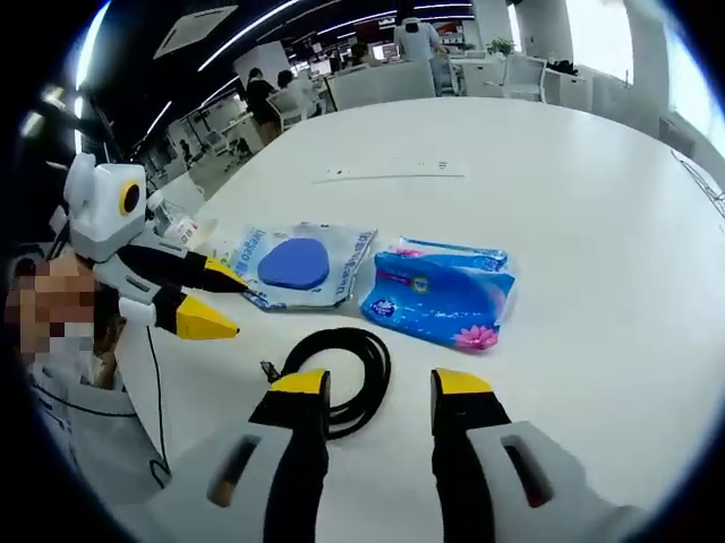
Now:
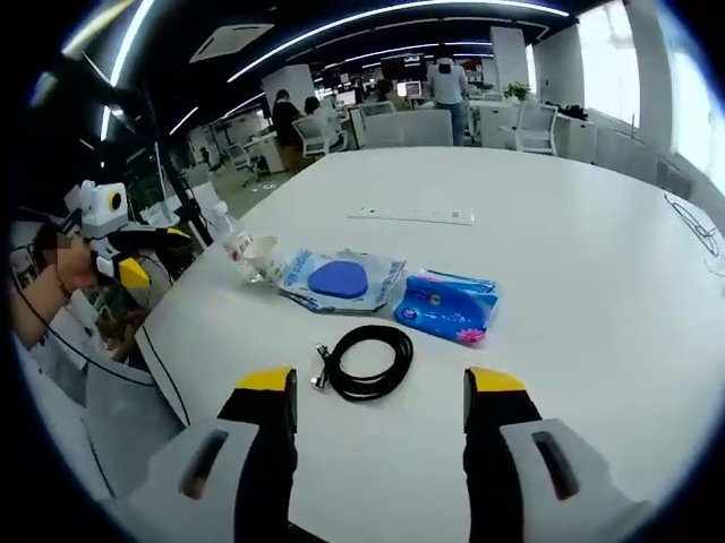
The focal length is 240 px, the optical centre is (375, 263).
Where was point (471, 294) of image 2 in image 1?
[473, 274]
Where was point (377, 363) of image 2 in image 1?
[343, 385]
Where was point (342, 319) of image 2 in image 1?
[300, 321]
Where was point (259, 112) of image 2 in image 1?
[236, 96]
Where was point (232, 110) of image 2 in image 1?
[208, 98]
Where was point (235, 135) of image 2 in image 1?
[214, 122]
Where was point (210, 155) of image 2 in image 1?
[190, 146]
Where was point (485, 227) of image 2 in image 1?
[483, 179]
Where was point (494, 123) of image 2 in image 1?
[479, 79]
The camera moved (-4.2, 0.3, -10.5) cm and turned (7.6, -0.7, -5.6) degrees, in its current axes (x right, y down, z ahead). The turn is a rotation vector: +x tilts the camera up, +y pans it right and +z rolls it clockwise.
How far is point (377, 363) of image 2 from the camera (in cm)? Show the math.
Same point in image 1: (343, 385)
Lens distortion: too large to triangulate
Depth by eye ≈ 28.2 cm
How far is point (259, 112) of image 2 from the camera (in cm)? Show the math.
Same point in image 1: (236, 96)
Lens distortion: too large to triangulate
Depth by eye ≈ 444.0 cm
